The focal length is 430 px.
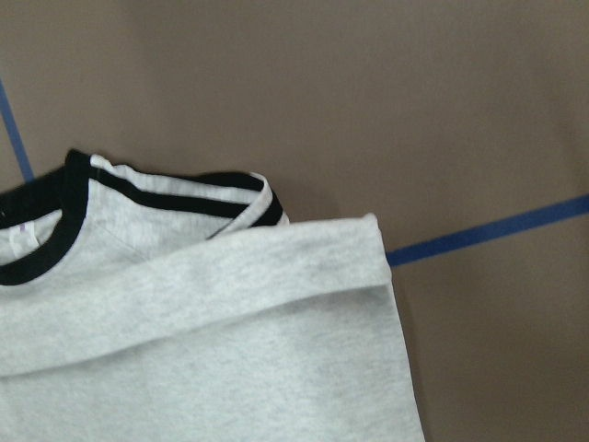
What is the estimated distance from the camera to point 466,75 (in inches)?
9.02

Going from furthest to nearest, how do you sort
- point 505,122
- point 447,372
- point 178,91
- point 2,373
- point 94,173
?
1. point 2,373
2. point 94,173
3. point 178,91
4. point 447,372
5. point 505,122

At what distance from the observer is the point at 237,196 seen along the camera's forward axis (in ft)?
0.874

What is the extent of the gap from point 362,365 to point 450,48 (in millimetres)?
187

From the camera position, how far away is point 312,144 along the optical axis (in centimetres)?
25.4

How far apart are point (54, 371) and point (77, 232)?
0.104 metres

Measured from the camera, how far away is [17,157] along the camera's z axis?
31.5 centimetres

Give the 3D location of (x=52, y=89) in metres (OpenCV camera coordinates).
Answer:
(-0.172, -0.092, 0.301)

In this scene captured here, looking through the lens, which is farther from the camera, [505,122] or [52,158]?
[52,158]

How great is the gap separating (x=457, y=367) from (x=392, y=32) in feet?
0.636

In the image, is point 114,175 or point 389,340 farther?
point 114,175

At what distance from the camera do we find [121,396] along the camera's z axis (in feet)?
0.973

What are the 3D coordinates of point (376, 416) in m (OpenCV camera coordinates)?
(0.049, 0.119, 0.257)

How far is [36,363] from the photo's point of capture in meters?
0.310

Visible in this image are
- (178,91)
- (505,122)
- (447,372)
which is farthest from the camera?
(178,91)

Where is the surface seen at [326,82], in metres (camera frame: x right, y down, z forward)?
(0.018, -0.080, 0.249)

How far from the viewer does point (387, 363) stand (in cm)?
25.4

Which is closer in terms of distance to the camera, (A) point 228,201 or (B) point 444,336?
(B) point 444,336

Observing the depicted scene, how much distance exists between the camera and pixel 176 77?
273 mm

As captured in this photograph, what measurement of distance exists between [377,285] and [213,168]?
12.5 cm

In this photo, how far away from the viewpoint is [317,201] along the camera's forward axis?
25.6 centimetres

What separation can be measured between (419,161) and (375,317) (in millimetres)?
94

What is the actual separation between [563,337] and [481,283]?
51 mm
